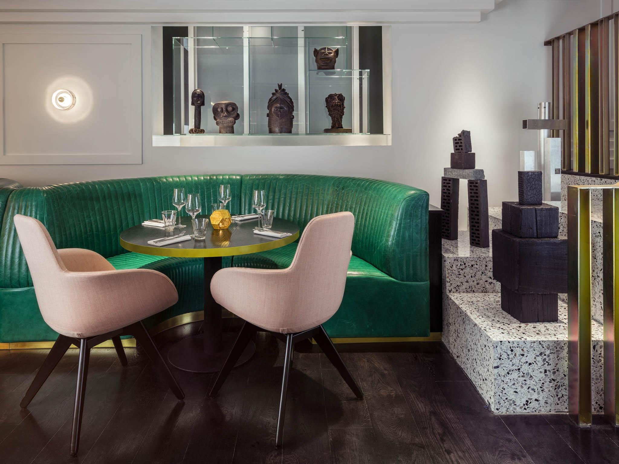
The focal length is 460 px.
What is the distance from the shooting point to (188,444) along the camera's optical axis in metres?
1.87

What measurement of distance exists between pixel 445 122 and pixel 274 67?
157cm

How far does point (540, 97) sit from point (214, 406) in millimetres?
3682

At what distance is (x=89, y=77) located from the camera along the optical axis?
387 centimetres

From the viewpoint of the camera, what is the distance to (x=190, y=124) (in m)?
4.02

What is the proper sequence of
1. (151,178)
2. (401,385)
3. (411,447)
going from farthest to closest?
(151,178)
(401,385)
(411,447)

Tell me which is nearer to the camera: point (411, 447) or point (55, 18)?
point (411, 447)

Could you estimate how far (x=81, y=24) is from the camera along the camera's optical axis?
12.5 feet

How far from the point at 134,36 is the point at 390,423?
3.60 m

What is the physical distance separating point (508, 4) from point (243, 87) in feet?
7.86

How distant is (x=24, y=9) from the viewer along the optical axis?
12.0 ft

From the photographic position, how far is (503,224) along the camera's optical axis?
8.08 ft

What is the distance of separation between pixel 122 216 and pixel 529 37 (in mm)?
3689

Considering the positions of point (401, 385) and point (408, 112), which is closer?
point (401, 385)

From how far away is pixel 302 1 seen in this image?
3744 mm

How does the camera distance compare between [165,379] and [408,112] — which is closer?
[165,379]

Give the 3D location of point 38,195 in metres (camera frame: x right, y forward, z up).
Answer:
(-1.67, 2.83, 0.22)

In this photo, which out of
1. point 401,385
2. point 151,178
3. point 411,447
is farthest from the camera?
point 151,178

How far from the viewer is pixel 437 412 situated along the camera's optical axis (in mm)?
2111

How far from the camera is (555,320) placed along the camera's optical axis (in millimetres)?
2293

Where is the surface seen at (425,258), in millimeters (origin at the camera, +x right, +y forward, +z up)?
(725, 2875, -168)

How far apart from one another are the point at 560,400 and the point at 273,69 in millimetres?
3271

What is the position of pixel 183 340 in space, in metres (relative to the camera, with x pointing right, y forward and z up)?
(-0.80, 2.90, -0.69)
